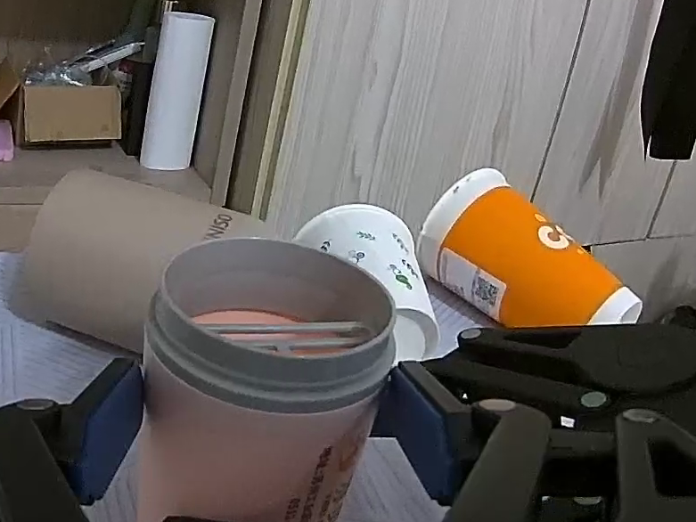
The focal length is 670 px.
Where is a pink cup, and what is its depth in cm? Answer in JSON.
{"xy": [249, 434], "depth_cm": 12.5}
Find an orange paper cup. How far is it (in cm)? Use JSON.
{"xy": [487, 241], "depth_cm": 38.7}
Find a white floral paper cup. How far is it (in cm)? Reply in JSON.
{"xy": [364, 233], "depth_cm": 34.1}
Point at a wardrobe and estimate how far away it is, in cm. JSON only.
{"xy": [457, 16], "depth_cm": 66.3}
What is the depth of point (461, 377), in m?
0.186
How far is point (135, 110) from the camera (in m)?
0.755
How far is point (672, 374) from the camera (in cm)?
14.9
